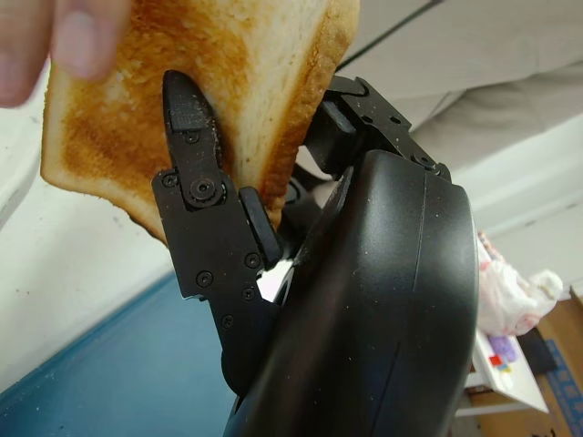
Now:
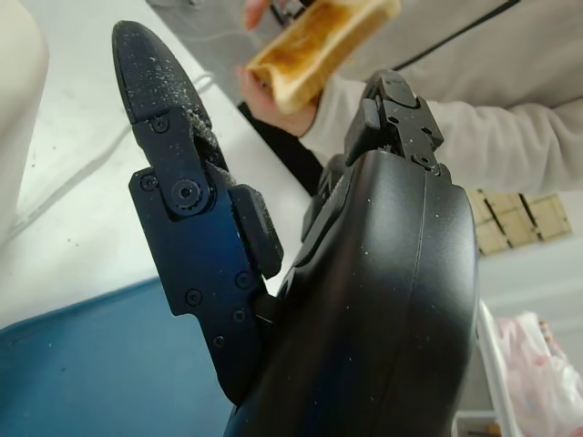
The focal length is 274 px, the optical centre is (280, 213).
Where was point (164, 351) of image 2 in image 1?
[161, 370]
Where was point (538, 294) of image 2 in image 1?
[472, 207]
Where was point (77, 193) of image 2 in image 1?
[9, 233]
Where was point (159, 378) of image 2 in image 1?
[164, 396]
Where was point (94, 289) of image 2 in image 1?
[65, 333]
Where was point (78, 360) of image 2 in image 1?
[74, 409]
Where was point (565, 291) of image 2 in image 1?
[493, 201]
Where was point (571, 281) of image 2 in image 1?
[498, 191]
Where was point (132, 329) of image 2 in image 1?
[121, 360]
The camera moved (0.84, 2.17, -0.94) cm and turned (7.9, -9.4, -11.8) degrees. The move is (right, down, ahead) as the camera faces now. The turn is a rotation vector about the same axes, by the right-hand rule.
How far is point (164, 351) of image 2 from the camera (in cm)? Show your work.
In image 1: (161, 370)
Lens distortion: small
Without the rotation = (161, 370) rotated by (-7.9, 9.4, 11.8) degrees = (170, 387)
Parallax in y = 387 - 351 = 36 px
Pixels from centre = 387 - 213 = 174 px
Depth = (focal length * move down - pixels from centre * move ahead) / parallax = (274 * 2.17 - 174 * (-0.94)) / 36 = (594.58 - (-163.56)) / 36 = 758.14 / 36 = 21.1 cm
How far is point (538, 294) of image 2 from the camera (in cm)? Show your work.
In image 1: (472, 207)
Lens distortion: small
Without the rotation = (472, 207) rotated by (-7.9, 9.4, 11.8) degrees = (545, 298)
Parallax in x = 545 - 538 = 7 px, too small to triangulate
Depth by eye: about 258.5 cm
